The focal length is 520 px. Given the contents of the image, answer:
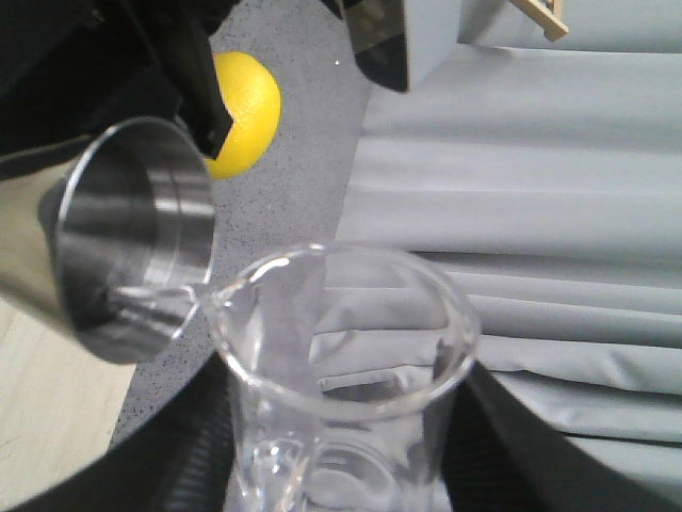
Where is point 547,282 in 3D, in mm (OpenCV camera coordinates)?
(235, 43, 608)

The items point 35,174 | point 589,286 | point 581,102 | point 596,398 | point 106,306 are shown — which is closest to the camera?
point 35,174

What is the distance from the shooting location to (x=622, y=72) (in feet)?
2.32

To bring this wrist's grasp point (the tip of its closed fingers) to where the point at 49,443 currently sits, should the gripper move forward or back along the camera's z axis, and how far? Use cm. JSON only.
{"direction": "forward", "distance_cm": 15.2}

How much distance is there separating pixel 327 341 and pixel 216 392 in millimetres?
41

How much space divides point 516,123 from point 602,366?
359mm

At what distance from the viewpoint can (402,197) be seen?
2.379 ft

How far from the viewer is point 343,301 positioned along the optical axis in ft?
0.41

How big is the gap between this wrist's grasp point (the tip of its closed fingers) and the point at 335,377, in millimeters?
13

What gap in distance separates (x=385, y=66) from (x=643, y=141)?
0.69 metres

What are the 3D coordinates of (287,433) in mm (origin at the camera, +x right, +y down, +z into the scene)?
(-9, 30, 84)

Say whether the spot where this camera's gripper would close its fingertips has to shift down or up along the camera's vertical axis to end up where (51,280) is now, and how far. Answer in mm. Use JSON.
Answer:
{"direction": "up", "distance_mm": 26}

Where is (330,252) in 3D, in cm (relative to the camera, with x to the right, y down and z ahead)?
(-0.3, 0.2, 11.9)

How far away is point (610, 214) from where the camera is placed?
0.63m

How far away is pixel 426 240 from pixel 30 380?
1.674 ft

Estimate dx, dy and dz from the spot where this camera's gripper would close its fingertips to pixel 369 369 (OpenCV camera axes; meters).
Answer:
(0.005, -0.001, 0.011)

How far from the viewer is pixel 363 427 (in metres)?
0.08

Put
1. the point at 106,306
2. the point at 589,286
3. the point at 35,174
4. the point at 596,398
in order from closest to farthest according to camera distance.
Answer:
the point at 35,174 < the point at 106,306 < the point at 596,398 < the point at 589,286

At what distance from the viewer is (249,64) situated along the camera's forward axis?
32.6 cm

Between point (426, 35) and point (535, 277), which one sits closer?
point (426, 35)

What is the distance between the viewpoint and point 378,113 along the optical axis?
80.7cm

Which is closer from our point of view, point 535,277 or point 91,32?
point 91,32

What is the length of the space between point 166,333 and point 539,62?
2.483 feet

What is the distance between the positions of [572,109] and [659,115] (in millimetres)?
105

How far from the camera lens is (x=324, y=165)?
2.168 ft

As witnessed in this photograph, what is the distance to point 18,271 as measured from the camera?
0.09 meters

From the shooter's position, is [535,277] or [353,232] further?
[353,232]
